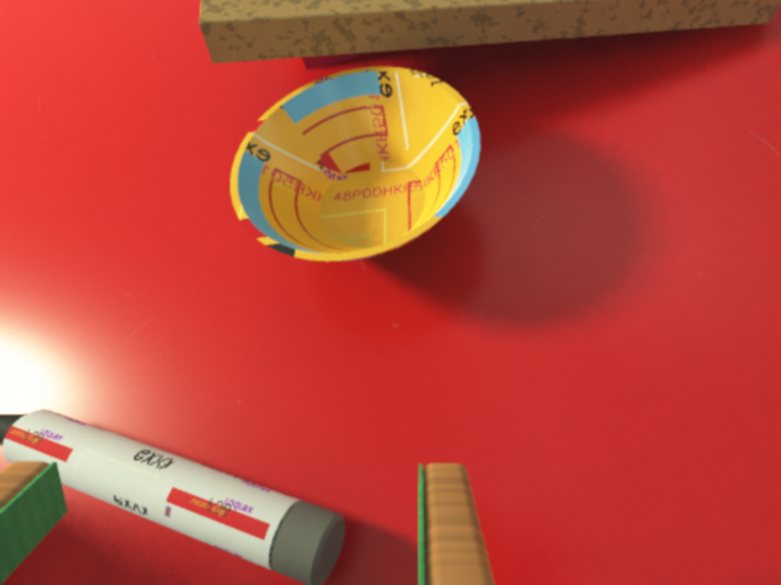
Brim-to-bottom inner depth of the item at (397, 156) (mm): 27 millimeters
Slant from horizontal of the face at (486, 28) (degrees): 90 degrees
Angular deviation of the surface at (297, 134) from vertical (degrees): 35 degrees
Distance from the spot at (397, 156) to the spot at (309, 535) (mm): 132 millimeters
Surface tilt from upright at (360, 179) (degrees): 90 degrees
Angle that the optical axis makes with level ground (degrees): 60 degrees
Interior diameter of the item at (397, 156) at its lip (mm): 80 millimeters
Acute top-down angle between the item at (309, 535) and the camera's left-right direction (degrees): 19 degrees
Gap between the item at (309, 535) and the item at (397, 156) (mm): 64 millimeters
